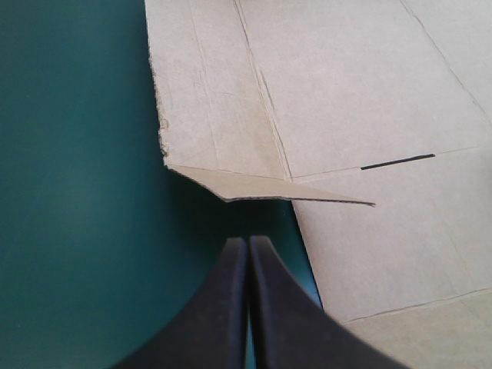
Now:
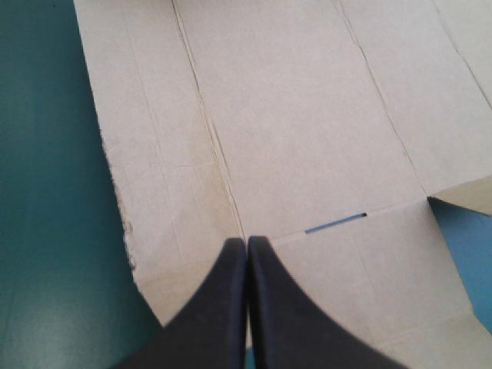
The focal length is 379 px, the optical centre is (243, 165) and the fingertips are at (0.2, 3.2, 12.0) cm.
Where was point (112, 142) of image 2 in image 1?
[159, 58]
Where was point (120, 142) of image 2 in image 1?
[166, 60]
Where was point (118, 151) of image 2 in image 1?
[163, 65]
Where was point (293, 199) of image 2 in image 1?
[346, 138]
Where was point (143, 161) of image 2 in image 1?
[187, 79]
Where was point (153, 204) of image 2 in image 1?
[193, 113]
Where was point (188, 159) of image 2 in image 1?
[232, 90]
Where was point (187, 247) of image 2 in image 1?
[226, 156]
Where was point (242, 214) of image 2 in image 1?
[287, 149]
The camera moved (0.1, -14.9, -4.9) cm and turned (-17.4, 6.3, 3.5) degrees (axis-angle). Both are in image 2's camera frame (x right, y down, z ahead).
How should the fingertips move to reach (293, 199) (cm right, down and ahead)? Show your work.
In image 1: (346, 138)
Lens distortion: small
With the camera's turn undone = (346, 138) rotated by (17.4, -6.3, -3.5) degrees = (302, 13)
Shift in y = 13 - 199 = -186 px
Pixels from centre = 13 - 165 = -152 px
Depth = (focal length · move down - pixels from centre · move ahead) / shift = (379 · (-14.9) - (-152) · (-4.9)) / (-186) = (-5647.1 - 744.8) / (-186) = -6391.9 / (-186) = 34.4 cm
Right of the camera = (x - centre x) · depth / focal length = (293 - 243) · 34.4 / 379 = 4.5 cm
Down from the camera = (y - centre y) · depth / focal length = (199 - 165) · 34.4 / 379 = 3.1 cm
Offset = (right, down, depth) - fingertips = (4.5, 3.1, 34.4) - (0.2, 3.2, 12.0) = (4.3, -0.1, 22.4) cm
If I closed now, would that point be between the fingertips? no
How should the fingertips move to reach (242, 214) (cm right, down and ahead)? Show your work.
In image 1: (287, 149)
Lens distortion: small
With the camera's turn undone = (287, 149) rotated by (17.4, -6.3, -3.5) degrees = (241, 27)
Shift in y = 27 - 214 = -187 px
Pixels from centre = 27 - 165 = -138 px
Depth = (focal length · move down - pixels from centre · move ahead) / shift = (379 · (-14.9) - (-138) · (-4.9)) / (-187) = (-5647.1 - 676.2) / (-187) = -6323.3 / (-187) = 33.8 cm
Right of the camera = (x - centre x) · depth / focal length = (242 - 243) · 33.8 / 379 = -0.1 cm
Down from the camera = (y - centre y) · depth / focal length = (214 - 165) · 33.8 / 379 = 4.4 cm
Offset = (right, down, depth) - fingertips = (-0.1, 4.4, 33.8) - (0.2, 3.2, 12.0) = (-0.3, 1.2, 21.8) cm
If I closed now, would that point be between the fingertips? no
